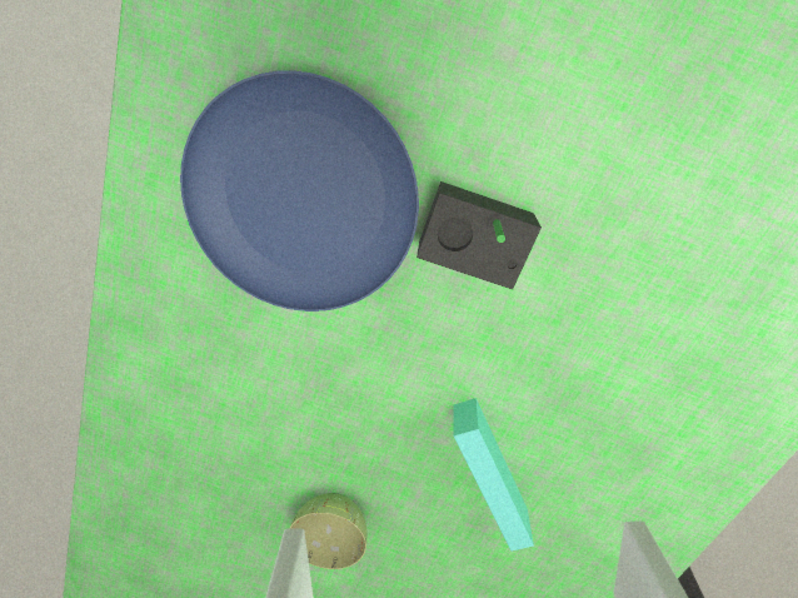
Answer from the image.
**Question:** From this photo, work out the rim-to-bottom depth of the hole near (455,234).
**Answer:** about 9 mm

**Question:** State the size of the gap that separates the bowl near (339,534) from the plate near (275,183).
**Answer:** about 240 mm

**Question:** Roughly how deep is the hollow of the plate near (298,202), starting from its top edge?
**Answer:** about 21 mm

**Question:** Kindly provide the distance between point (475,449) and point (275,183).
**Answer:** about 320 mm

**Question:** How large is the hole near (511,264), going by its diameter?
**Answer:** about 9 mm

